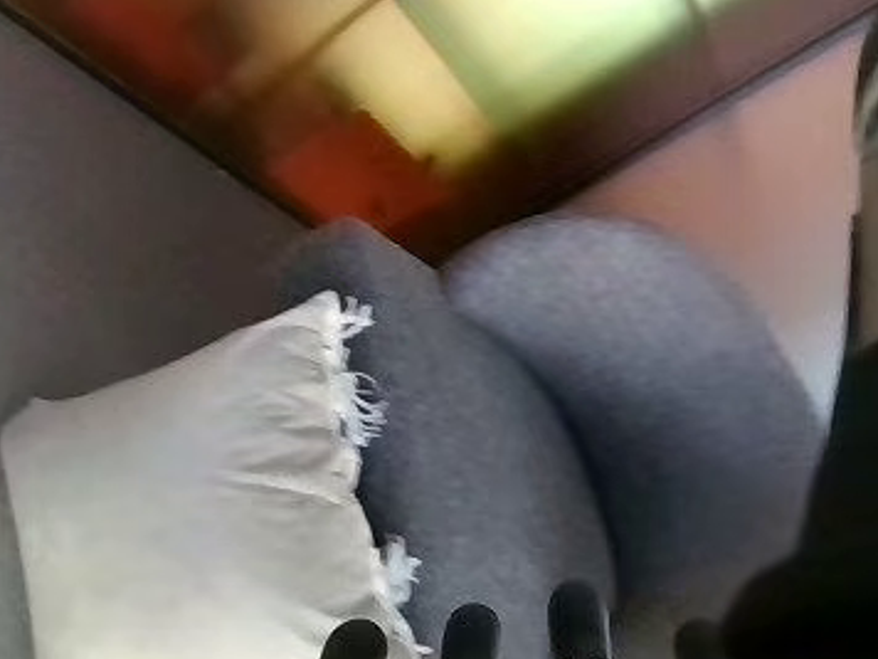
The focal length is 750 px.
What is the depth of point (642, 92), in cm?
152.5
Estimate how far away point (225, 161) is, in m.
1.425
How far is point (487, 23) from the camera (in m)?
1.313
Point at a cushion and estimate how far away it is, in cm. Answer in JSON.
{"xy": [196, 541], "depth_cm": 66.9}
